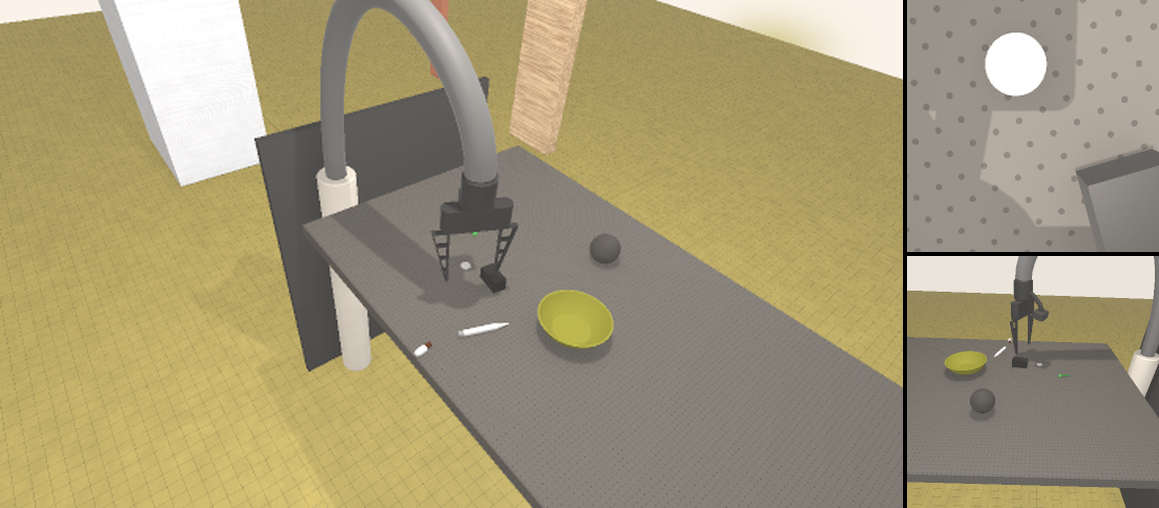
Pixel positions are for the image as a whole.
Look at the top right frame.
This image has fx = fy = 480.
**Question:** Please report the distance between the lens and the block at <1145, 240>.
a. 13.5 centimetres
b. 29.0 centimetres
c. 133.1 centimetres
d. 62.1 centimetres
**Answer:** a.

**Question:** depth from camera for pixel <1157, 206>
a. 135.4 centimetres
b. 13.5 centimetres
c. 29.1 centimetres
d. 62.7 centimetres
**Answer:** b.

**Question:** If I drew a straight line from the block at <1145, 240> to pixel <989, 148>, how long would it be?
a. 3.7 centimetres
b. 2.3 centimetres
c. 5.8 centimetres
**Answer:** c.

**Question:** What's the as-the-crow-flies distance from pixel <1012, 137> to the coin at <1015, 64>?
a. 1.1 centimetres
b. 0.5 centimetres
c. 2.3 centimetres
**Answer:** c.

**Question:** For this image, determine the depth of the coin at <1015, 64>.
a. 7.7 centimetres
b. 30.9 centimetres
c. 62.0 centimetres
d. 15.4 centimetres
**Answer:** d.

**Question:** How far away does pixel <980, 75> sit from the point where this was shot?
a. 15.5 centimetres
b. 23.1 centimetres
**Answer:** a.

